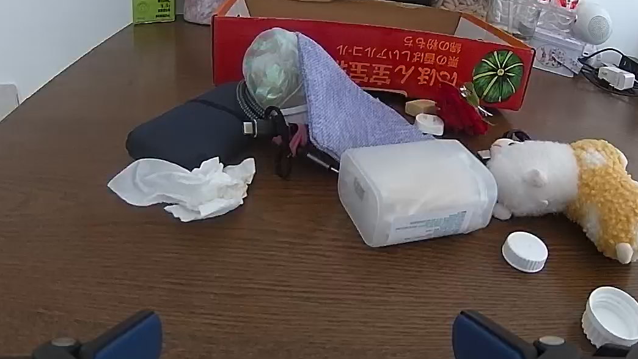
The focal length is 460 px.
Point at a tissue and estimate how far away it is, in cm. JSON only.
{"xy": [208, 191], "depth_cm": 26.4}
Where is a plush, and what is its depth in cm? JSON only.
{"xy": [582, 180], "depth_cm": 27.8}
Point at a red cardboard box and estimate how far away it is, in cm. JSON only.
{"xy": [395, 47], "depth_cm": 41.1}
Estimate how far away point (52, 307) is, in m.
0.207
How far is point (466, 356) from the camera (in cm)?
12.2
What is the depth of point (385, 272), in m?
0.252
